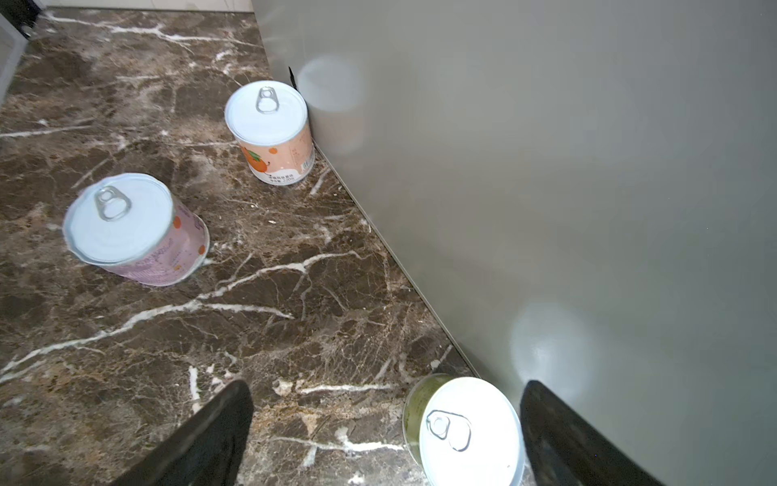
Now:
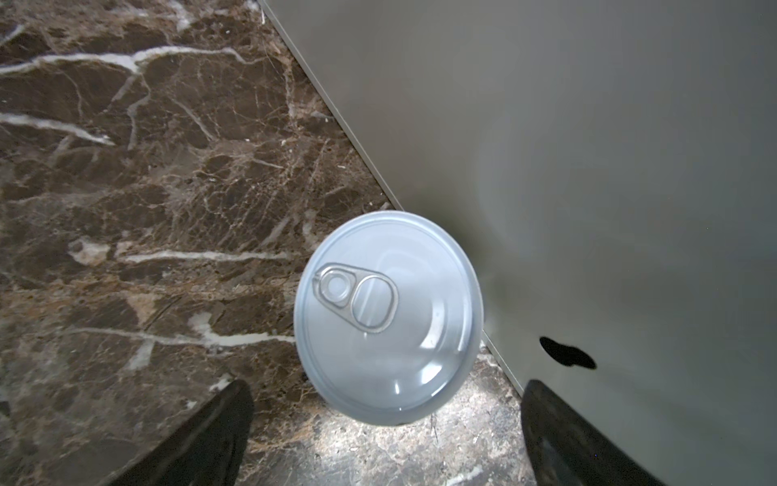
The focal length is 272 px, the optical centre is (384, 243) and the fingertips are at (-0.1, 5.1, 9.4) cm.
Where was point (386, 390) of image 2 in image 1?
out of view
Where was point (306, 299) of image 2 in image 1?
[423, 432]
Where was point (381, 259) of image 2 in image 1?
[464, 408]
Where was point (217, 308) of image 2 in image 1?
[351, 424]
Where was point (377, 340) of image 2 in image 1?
[463, 458]
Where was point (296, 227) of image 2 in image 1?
[394, 365]
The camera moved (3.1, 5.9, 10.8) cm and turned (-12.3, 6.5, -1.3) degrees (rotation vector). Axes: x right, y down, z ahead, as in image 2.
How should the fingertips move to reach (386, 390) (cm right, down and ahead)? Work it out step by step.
Same point in image 1: out of view, so can't triangulate
Depth ≈ 10.1 cm
Right of the camera ≈ 0.1 cm
Down from the camera ≈ 5.1 cm
From the fingertips = (right, down, depth) − fingertips = (0.1, 5.1, 10.1) − (-0.1, 5.1, 9.4) = (0.2, 0.0, 0.7) cm
Between the fingers? maybe
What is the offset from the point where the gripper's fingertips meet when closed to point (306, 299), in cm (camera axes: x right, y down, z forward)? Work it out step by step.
Same point in image 1: (423, 432)
Lens distortion: small
With the camera's turn undone = (423, 432) rotated by (12.3, -6.5, 1.3) degrees = (386, 355)
Parallax in x = 386 − 306 = 80 px
Pixels from centre = 386 − 384 = 2 px
Depth = (focal length × move right − pixels from centre × move ahead) / parallax = (272 × 3.1 − 2 × 10.8) / 80 = (843.2 − 21.6) / 80 = 821.6 / 80 = 10.3 cm
Right of the camera = (x − centre x) × depth / focal length = (306 − 384) × 10.3 / 272 = -3.0 cm
Down from the camera = (y − centre y) × depth / focal length = (299 − 243) × 10.3 / 272 = 2.1 cm
From the fingertips = (right, down, depth) − fingertips = (-3.0, 2.1, 10.3) − (-0.1, 5.1, 9.4) = (-2.9, -3.0, 0.9) cm
Between the fingers? no
